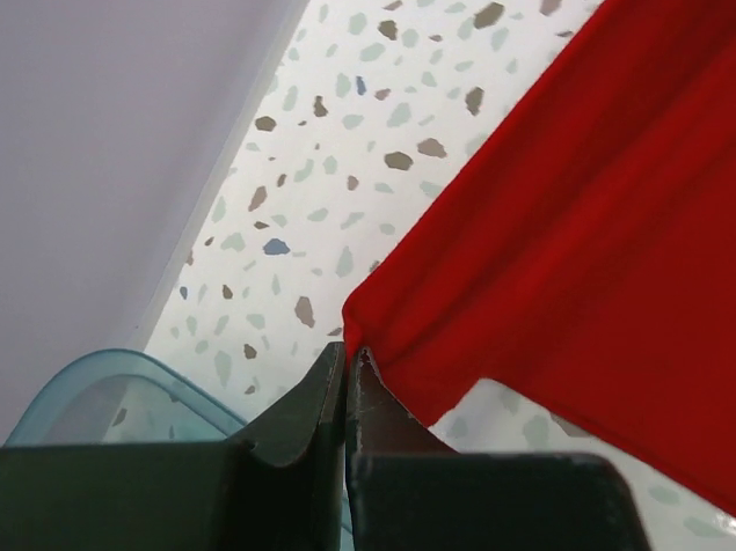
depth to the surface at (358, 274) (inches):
11.3
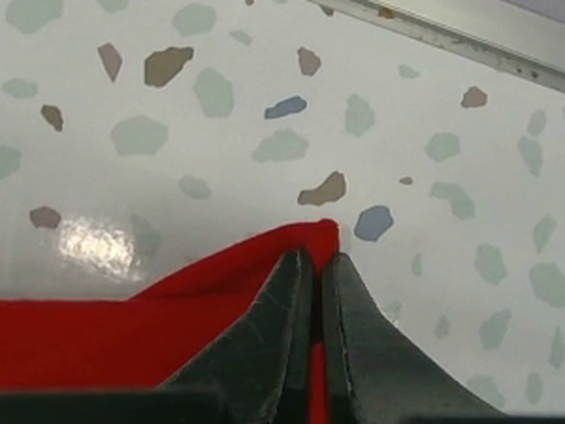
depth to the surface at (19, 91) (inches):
10.3
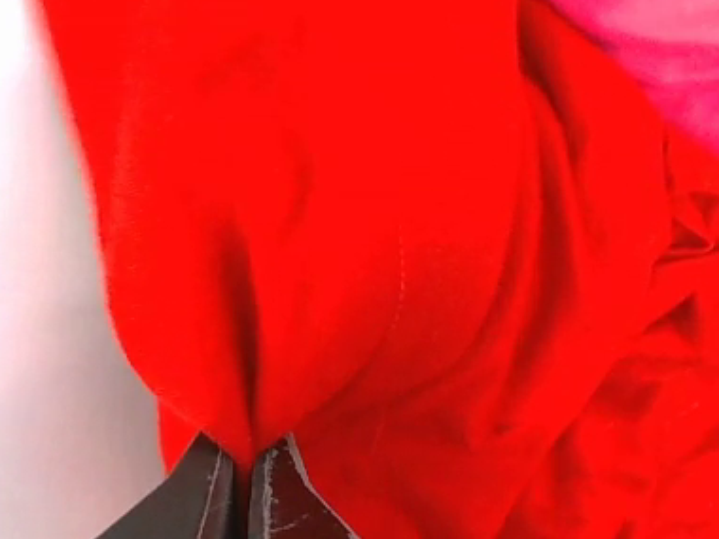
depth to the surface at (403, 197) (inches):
5.8
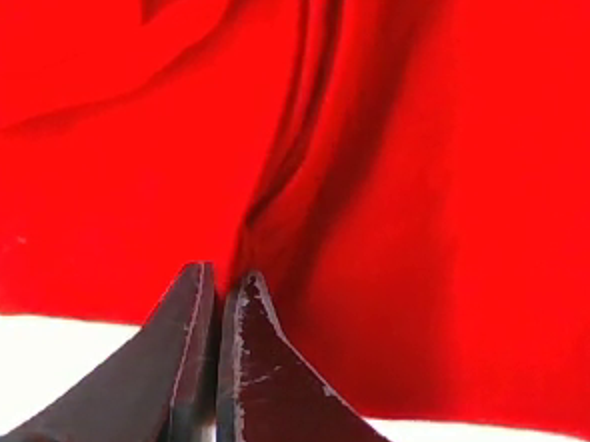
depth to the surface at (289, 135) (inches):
7.1
